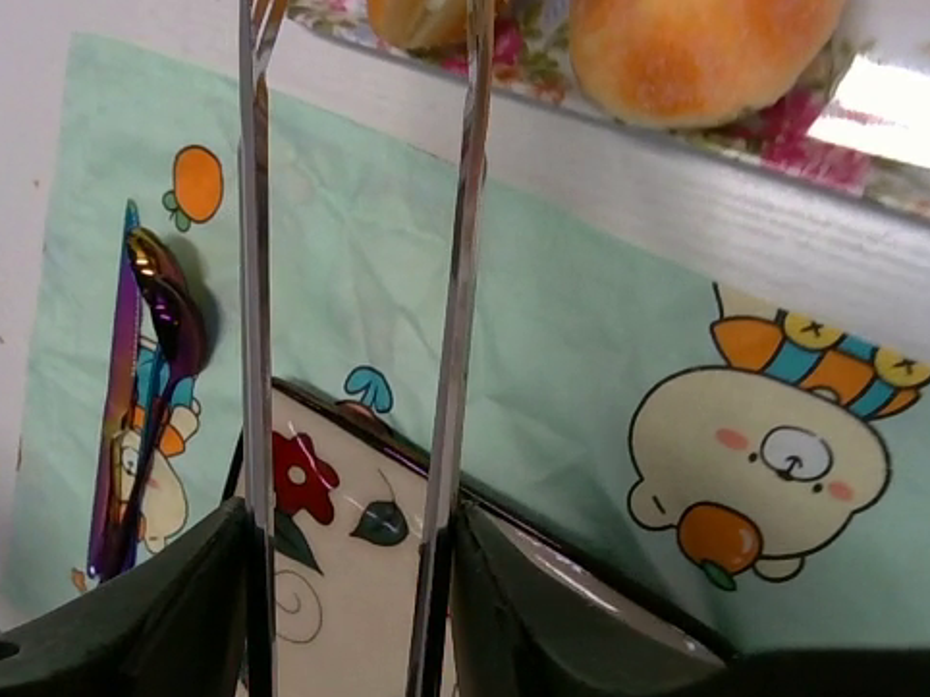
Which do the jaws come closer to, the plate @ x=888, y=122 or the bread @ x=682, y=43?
The bread

